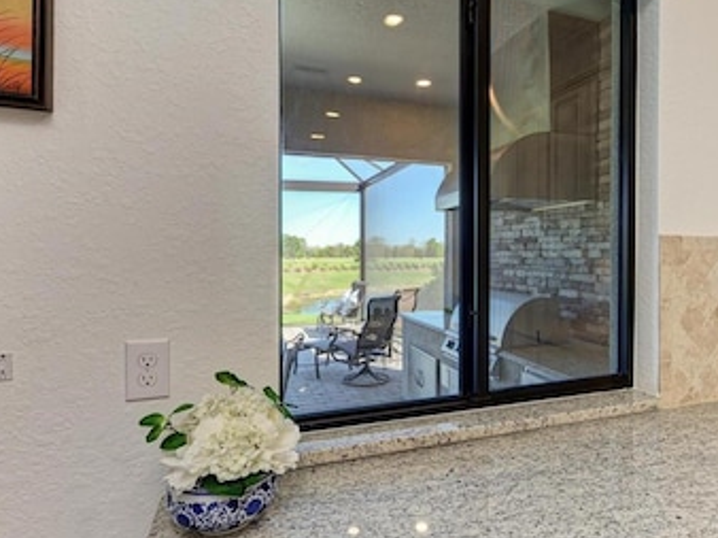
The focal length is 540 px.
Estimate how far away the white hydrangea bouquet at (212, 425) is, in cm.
91.0
